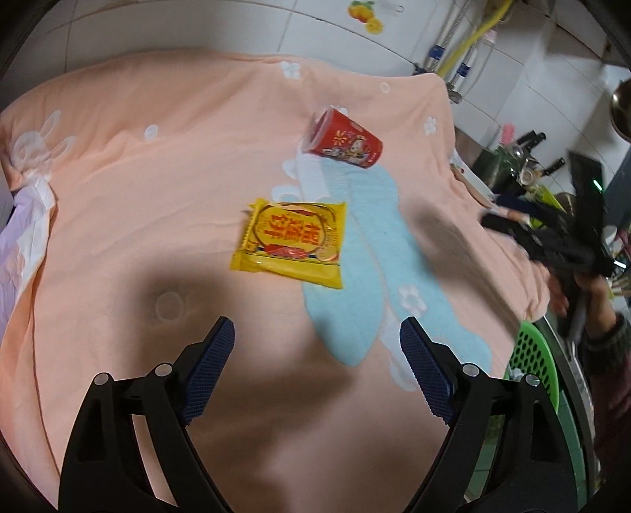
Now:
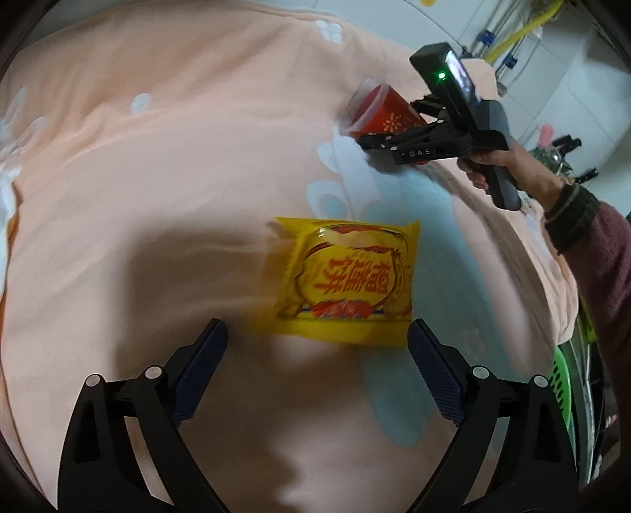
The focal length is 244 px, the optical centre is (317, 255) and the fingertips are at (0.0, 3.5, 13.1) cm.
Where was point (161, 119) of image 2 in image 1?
[166, 145]
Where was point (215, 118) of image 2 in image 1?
[206, 145]
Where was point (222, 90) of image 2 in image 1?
[210, 123]
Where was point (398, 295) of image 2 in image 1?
[327, 247]
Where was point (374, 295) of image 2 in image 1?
[308, 245]
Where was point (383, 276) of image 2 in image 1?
[314, 233]
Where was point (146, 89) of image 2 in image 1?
[155, 121]
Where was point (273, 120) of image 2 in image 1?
[248, 144]
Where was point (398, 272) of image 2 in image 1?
[327, 232]
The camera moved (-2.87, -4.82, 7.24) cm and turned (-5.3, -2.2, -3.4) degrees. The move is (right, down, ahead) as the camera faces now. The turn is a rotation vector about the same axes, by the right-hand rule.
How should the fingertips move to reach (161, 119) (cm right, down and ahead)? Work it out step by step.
In image 1: (166, 145)
Lens distortion: too large to triangulate
Depth: about 17.5 cm
Right of the camera: about -15.2 cm
Down from the camera: about -13.2 cm
From the fingertips = (right, down, depth) - fingertips = (-15.2, -13.2, 17.5) - (0.0, 3.5, 13.1) = (-15.2, -16.7, 4.4) cm
Between the fingers? no
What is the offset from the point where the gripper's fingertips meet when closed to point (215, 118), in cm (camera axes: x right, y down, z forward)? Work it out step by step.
In image 1: (206, 145)
Lens distortion: too large to triangulate
Depth: about 20.0 cm
Right of the camera: about -10.2 cm
Down from the camera: about -13.5 cm
From the fingertips = (right, down, depth) - fingertips = (-10.2, -13.5, 20.0) - (0.0, 3.5, 13.1) = (-10.2, -17.0, 6.9) cm
Between the fingers? no
